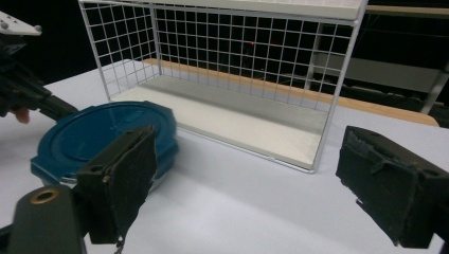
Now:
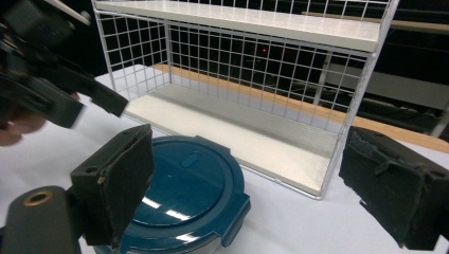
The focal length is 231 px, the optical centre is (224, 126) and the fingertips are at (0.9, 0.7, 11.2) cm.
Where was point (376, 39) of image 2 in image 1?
[357, 7]
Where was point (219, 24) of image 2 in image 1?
[205, 4]
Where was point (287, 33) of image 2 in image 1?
[273, 7]
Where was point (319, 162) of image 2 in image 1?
[310, 139]
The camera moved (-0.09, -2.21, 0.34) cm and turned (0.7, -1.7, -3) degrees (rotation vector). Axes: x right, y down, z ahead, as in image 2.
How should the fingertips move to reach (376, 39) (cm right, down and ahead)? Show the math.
Same point in image 1: (357, 7)
Lens distortion: small
Without the rotation = (357, 7) rotated by (-0.7, 1.7, 3) degrees = (372, 16)
Shift in y = 16 - 39 = -23 px
Pixels from centre = 16 - 126 = -110 px
Depth = (focal length · move down - pixels from centre · move ahead) / shift = (231 · (-2.21) - (-110) · 0.34) / (-23) = (-510.51 - (-37.4)) / (-23) = -473.11 / (-23) = 20.6 cm
Right of the camera ≈ 13.7 cm
Down from the camera ≈ -7.9 cm
Offset = (right, down, depth) - fingertips = (13.7, -7.9, 20.6) - (0.9, 0.7, 11.2) = (12.8, -8.6, 9.4) cm
Between the fingers? no
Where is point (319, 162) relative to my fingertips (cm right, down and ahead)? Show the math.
Same point in image 1: (310, 139)
Lens distortion: small
Without the rotation = (310, 139) rotated by (-0.7, 1.7, 3) degrees = (317, 147)
Shift in y = 147 - 162 = -15 px
Pixels from centre = 147 - 126 = 21 px
Depth = (focal length · move down - pixels from centre · move ahead) / shift = (231 · (-2.21) - 21 · 0.34) / (-15) = (-510.51 - 7.14) / (-15) = -517.65 / (-15) = 34.5 cm
Right of the camera = (x - centre x) · depth / focal length = (319 - 224) · 34.5 / 231 = 14.2 cm
Down from the camera = (y - centre y) · depth / focal length = (162 - 126) · 34.5 / 231 = 5.4 cm
Offset = (right, down, depth) - fingertips = (14.2, 5.4, 34.5) - (0.9, 0.7, 11.2) = (13.3, 4.7, 23.3) cm
Between the fingers? no
